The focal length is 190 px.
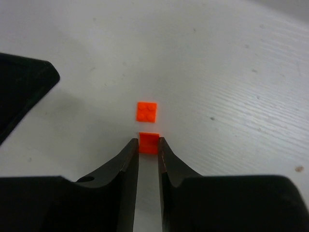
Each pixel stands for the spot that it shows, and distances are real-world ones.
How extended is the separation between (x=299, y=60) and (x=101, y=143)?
0.551ft

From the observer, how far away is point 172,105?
0.15 metres

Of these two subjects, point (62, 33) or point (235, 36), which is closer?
point (235, 36)

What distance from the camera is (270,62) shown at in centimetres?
14.5

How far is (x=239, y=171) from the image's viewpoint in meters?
0.14

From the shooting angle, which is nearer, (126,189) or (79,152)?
(126,189)

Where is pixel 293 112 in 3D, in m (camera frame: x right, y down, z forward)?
(0.102, -0.004, 0.140)

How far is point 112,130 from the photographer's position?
6.35 inches

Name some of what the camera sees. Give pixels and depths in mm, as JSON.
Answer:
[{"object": "gripped orange-red lego", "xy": [149, 143], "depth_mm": 154}]

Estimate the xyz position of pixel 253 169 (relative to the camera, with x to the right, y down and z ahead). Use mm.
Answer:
(73, 38, 142)

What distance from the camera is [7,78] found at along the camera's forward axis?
86 mm

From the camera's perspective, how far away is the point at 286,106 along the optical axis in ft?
0.46

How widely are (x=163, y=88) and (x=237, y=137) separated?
69mm

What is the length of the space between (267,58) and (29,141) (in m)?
0.21

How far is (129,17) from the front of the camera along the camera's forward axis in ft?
0.55

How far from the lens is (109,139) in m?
0.16

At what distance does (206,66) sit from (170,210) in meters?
0.12

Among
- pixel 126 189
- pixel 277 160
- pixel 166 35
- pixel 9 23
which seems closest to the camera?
pixel 126 189
